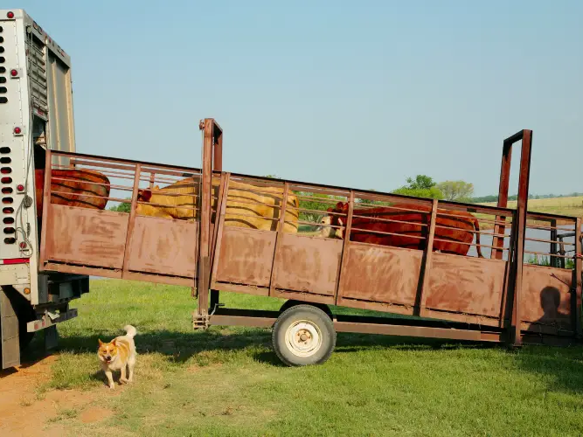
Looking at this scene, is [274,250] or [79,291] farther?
[79,291]

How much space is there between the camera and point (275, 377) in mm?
8796

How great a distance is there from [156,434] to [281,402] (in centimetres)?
162

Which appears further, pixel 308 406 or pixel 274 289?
pixel 274 289

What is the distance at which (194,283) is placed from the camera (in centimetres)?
926

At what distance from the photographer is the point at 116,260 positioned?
30.4ft

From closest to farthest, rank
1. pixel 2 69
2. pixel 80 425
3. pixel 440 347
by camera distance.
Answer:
pixel 80 425 → pixel 2 69 → pixel 440 347

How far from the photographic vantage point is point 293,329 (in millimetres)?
9392

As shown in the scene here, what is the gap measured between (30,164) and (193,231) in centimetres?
253

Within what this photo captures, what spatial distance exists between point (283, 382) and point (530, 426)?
3.26 m

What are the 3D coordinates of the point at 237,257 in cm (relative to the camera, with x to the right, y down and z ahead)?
(-81, 59, 936)

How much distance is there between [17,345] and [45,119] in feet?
11.5

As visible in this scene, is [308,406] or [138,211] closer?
[308,406]

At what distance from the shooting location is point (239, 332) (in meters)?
13.0

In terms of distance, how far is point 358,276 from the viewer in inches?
371

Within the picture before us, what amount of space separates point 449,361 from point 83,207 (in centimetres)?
598

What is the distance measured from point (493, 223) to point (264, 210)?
3.82 metres

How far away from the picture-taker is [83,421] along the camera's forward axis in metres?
7.22

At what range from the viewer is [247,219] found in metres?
9.71

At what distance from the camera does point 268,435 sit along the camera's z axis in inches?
247

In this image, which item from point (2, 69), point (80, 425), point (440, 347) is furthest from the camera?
point (440, 347)

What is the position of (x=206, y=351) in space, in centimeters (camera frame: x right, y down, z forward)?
(-144, 227, 1060)

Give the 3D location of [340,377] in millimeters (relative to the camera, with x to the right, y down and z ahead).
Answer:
(675, 2185, 8534)
